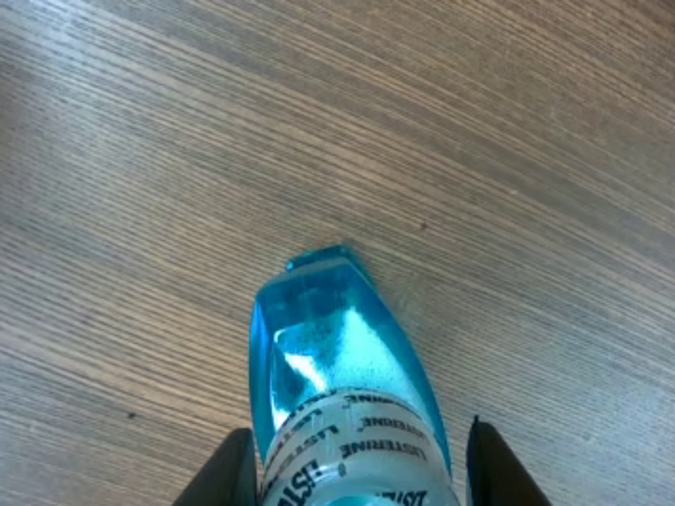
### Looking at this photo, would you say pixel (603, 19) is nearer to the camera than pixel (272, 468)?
No

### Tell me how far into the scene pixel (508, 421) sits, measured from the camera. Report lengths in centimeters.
Pixel (508, 421) sits about 27.9 centimeters away.

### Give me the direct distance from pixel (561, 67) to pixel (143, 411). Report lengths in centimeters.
About 22.6 centimeters apart.

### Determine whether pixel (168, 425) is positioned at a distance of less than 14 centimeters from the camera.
No

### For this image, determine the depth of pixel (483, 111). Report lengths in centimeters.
Depth: 25.4 centimeters.

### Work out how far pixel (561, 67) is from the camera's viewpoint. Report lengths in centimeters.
Estimated at 25.5 centimeters.

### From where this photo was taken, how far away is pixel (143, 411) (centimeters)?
Looks like 25.8 centimeters.

